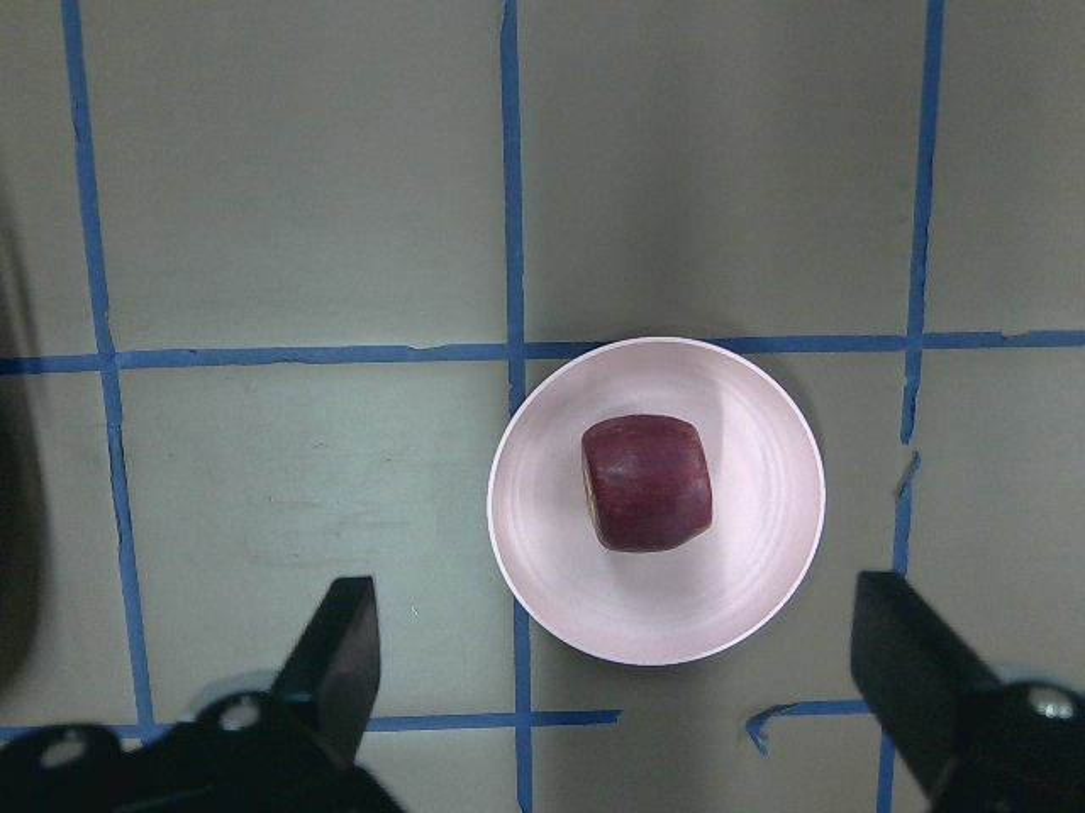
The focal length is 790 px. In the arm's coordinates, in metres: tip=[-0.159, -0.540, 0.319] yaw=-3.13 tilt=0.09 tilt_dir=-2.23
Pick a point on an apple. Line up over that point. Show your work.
Apple: at (646, 466)
Spot straight below the gripper: (560, 398)
Error right in the image ≈ 0.042 m
Error up in the image ≈ -0.028 m
Image right, in the arm's axes = (cos(yaw), sin(yaw)) = (cos(-3.13), sin(-3.13)) = (-1.000, -0.012)
Image up, in the arm's axes = (-sin(yaw), cos(yaw)) = (0.012, -1.000)
Move = error right * image right + error up * image up = 0.042 * (-1.000, -0.012) + (-0.028) * (0.012, -1.000) = (-0.042, 0.027) m
New position = tip + move = (-0.159, -0.540) + (-0.042, 0.027) = (-0.201, -0.513) m
Distance to move = sqrt((-0.042)^2 + 0.027^2) = 0.050 m
Lined up to begin with (within 0.02 m)? 0.050 >= 0.02, so no
